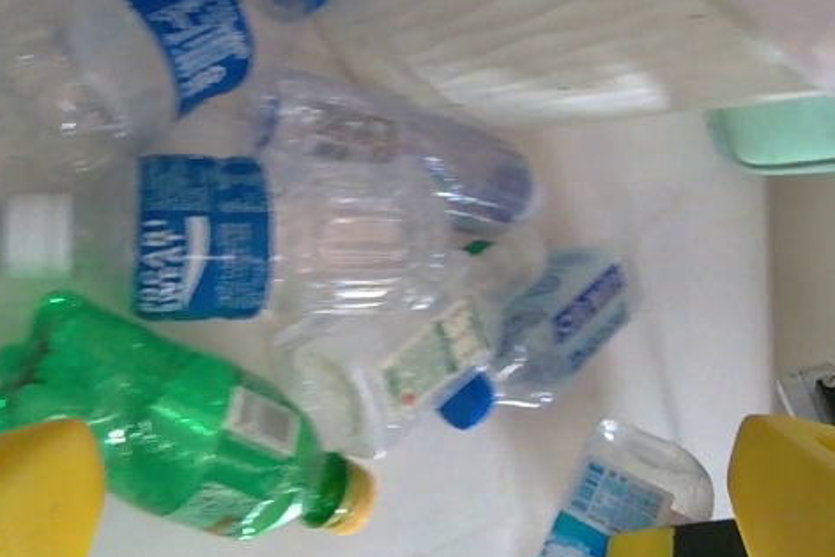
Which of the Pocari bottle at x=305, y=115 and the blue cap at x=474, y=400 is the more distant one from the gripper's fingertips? The blue cap
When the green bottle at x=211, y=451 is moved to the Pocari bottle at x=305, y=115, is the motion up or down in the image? Up
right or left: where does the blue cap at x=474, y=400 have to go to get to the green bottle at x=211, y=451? Left
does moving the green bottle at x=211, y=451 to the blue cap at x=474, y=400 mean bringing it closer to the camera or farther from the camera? Farther
